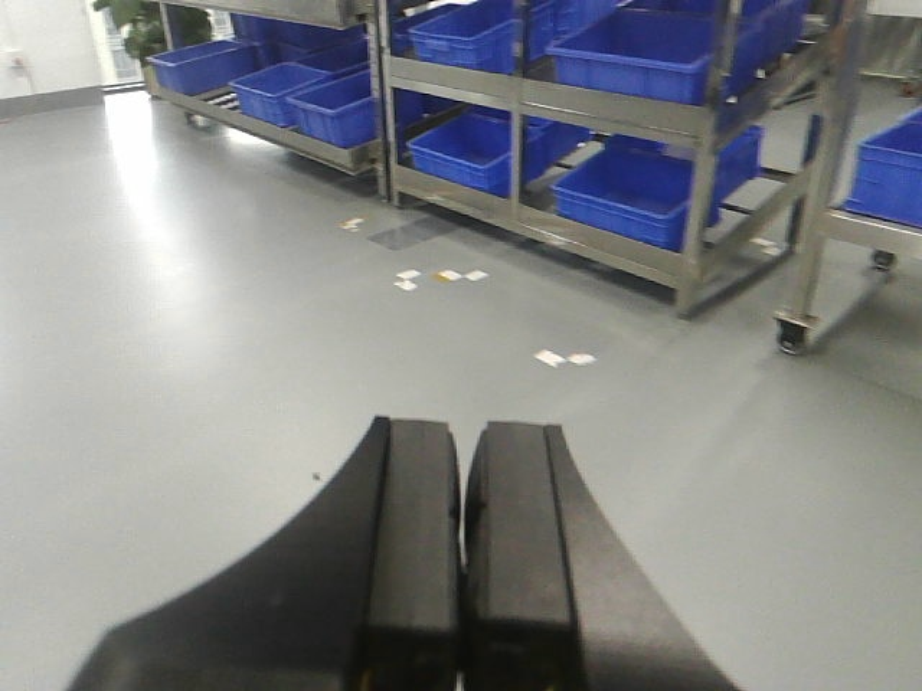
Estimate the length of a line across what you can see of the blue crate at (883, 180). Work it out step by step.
Physical span ~ 22.1 cm
Edges: (883, 133), (883, 218)
Span in pixels = 218 - 133 = 85 px
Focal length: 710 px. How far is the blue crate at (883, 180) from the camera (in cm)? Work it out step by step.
Distance from the camera = focal length * physical span / span in pixels = 710 * 22.1 / 85 = 184.6 cm
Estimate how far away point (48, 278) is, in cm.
231.5
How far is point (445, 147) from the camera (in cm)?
278.4
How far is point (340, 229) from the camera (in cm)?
264.5
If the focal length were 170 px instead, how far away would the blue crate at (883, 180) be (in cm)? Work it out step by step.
Distance from the camera = focal length * physical span / span in pixels = 170 * 22.1 / 85 = 44.2 cm
